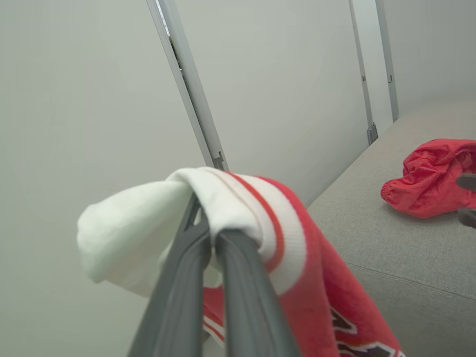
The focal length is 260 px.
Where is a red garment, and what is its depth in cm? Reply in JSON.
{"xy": [423, 194], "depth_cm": 42.2}
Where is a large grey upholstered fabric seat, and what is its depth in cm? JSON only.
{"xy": [461, 289], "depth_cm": 32.7}
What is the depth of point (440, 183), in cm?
41.1
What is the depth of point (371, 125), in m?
1.47
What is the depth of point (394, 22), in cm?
117.7
